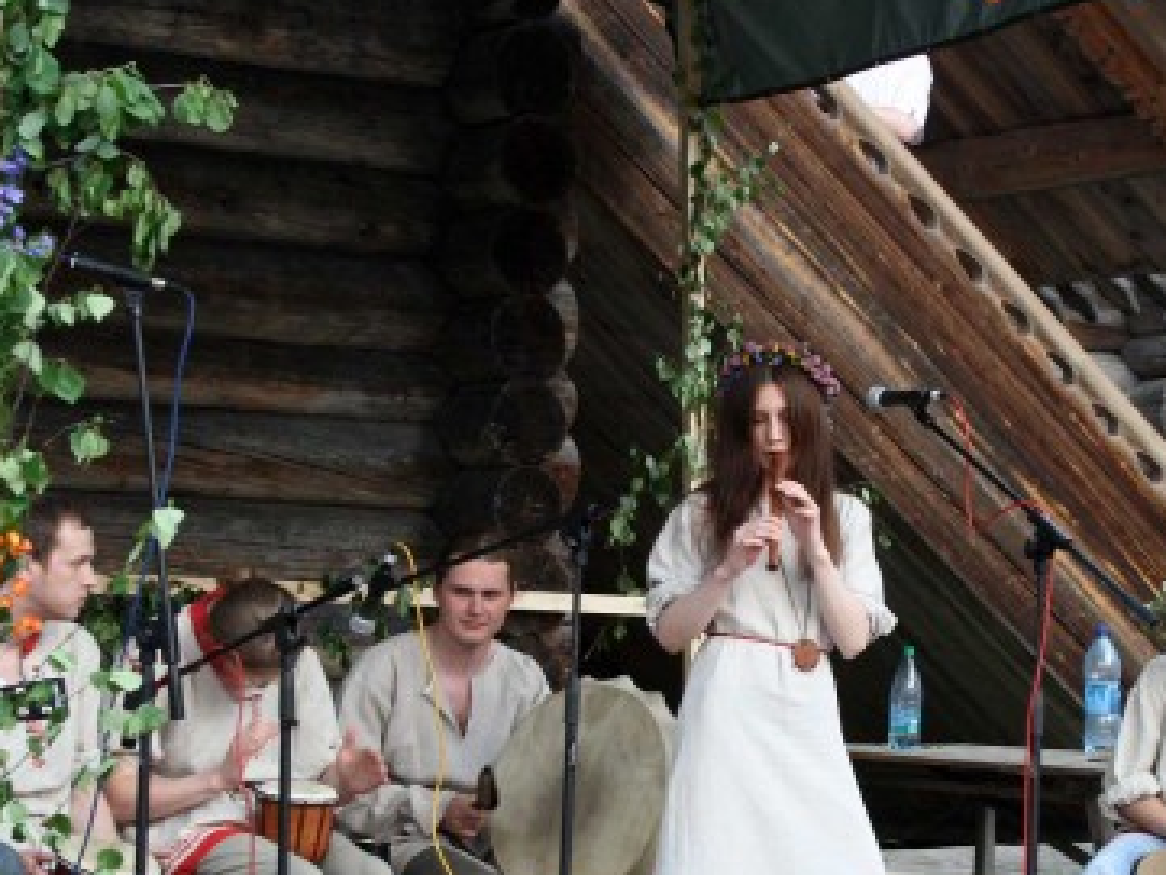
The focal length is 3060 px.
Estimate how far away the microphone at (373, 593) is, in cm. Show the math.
Opposite edges: (392, 552), (350, 640)
True size across the view ≈ 30.6 cm
Size in pixels = √((392 − 350)² + (640 − 552)²) = 98 px
Distance from the camera = focal length × true size / size in pixels = 3060 × 30.6 / 98 = 955.5 cm
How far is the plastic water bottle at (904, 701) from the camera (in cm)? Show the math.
Opposite edges: (907, 640), (903, 749)
True size across the view ≈ 37.6 cm
Size in pixels = √((907 − 903)² + (749 − 640)²) = 109 px
Distance from the camera = focal length × true size / size in pixels = 3060 × 37.6 / 109 = 1055.6 cm
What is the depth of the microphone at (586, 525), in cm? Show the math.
Opposite edges: (558, 533), (615, 506)
True size across the view ≈ 14.2 cm
Size in pixels = √((615 − 558)² + (533 − 506)²) = 63 px
Distance from the camera = focal length × true size / size in pixels = 3060 × 14.2 / 63 = 689.7 cm
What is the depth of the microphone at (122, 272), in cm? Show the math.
Opposite edges: (62, 257), (166, 288)
True size across the view ≈ 21.0 cm
Size in pixels = √((166 − 62)² + (288 − 257)²) = 109 px
Distance from the camera = focal length × true size / size in pixels = 3060 × 21.0 / 109 = 589.5 cm
